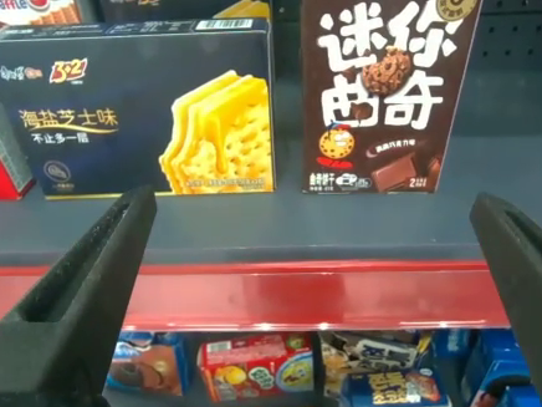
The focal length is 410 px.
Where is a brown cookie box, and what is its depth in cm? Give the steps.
Pixel: (387, 91)
Edges: (305, 95), (458, 95)
Size in the image = 458 - 305 = 153 px
True size ≈ 8.7 cm
Distance = focal length × true size / size in the image = 410 × 8.7 / 153 = 23.3 cm
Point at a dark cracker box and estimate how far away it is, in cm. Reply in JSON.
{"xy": [132, 110], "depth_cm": 24.1}
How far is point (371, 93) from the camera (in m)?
0.231
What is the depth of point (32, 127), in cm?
25.2
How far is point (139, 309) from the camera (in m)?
0.246
